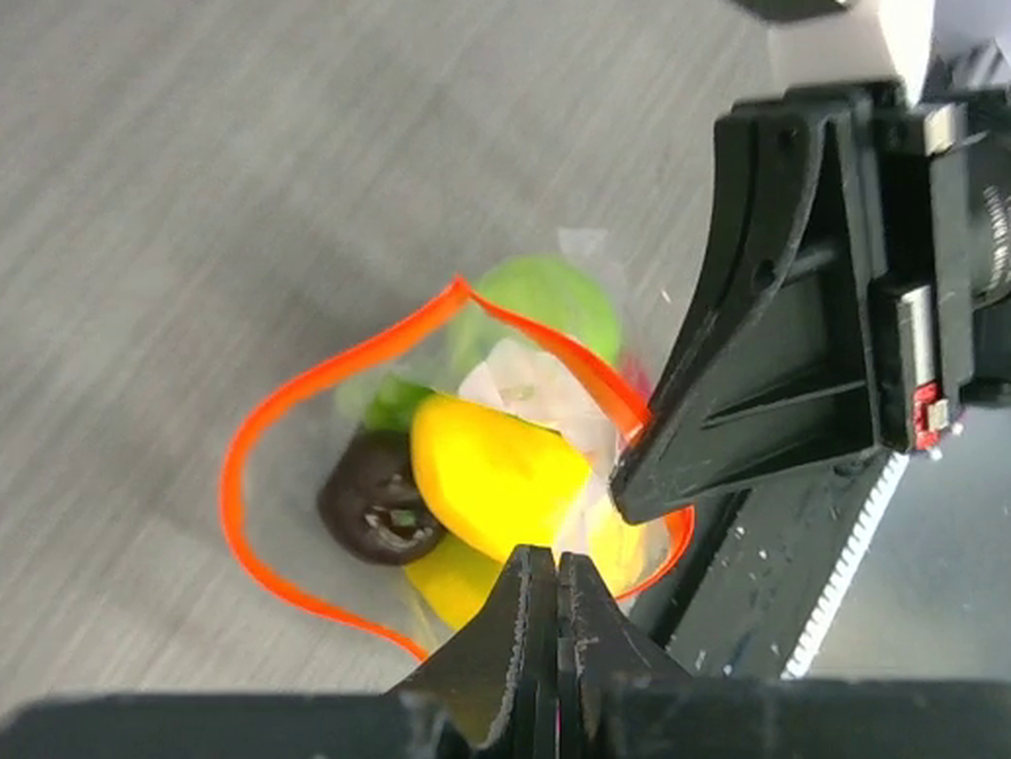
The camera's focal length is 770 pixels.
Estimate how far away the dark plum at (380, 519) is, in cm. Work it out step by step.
Actual span ≈ 6.6 cm
Edges: (350, 444), (399, 564)
Span in pixels = sqrt((399 - 350)^2 + (564 - 444)^2) = 130 px
Distance = focal length * actual span / span in pixels = 770 * 6.6 / 130 = 39.1 cm
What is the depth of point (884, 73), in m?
0.193
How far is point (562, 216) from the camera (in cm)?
46.5
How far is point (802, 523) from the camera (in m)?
0.573
